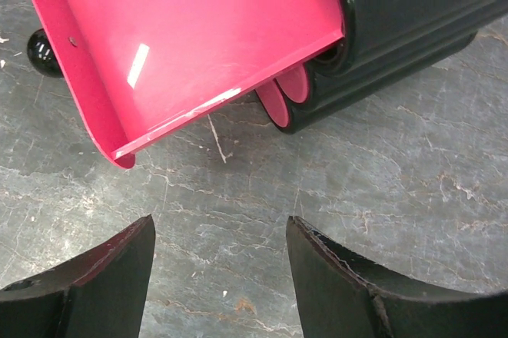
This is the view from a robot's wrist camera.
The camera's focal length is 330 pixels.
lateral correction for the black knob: 11.2 centimeters left
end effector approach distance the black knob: 11.1 centimeters
